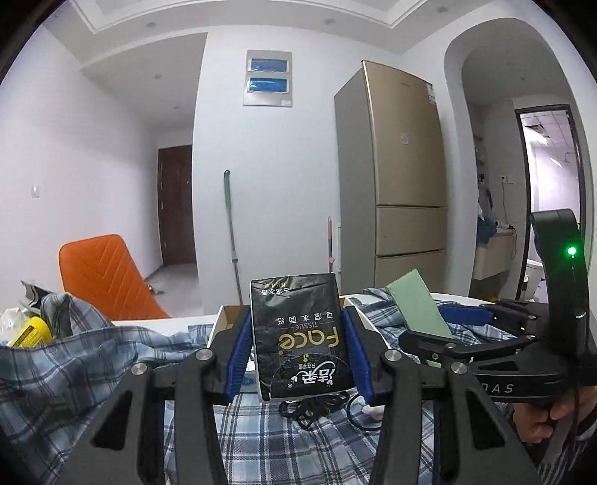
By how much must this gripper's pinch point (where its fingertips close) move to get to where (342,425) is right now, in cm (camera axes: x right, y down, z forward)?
(4.8, 15.1, 5.9)

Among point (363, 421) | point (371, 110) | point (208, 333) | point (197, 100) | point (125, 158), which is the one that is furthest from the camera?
point (125, 158)

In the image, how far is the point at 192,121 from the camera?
3028mm

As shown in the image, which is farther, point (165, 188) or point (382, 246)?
point (165, 188)

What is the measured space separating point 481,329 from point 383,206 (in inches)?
32.95

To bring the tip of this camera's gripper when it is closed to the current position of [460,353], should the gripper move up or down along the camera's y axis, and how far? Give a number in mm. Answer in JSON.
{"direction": "down", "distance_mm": 26}

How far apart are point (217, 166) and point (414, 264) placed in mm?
1285

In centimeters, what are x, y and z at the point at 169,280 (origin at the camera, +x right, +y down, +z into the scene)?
(-191.5, 42.8, 300.0)

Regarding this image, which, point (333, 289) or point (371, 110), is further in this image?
point (371, 110)

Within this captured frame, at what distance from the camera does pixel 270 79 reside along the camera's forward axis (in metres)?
1.23

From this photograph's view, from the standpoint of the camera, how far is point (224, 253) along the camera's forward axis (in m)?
1.39

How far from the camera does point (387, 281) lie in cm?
112.3

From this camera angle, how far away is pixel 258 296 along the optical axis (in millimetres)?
115

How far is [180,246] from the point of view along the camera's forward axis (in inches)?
144.50

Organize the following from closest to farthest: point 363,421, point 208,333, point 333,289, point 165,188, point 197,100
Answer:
point 333,289 < point 363,421 < point 208,333 < point 197,100 < point 165,188

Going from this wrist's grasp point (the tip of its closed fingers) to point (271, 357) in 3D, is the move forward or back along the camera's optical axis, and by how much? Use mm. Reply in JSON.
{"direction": "back", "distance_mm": 30}

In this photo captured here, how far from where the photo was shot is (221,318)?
14.67 inches

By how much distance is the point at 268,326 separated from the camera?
106mm

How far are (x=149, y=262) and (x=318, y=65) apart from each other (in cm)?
342.5

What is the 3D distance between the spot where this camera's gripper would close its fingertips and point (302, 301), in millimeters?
18

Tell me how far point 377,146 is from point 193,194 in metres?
1.08

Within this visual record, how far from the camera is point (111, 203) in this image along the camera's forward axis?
1951 mm

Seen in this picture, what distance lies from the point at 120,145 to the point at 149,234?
5.082 feet

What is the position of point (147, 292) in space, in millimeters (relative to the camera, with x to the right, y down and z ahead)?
(-638, 171, 808)

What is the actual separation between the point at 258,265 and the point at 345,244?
0.58 m

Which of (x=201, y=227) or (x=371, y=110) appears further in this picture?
(x=201, y=227)

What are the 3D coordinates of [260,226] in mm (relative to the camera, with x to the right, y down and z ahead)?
(-238, -157, 1413)
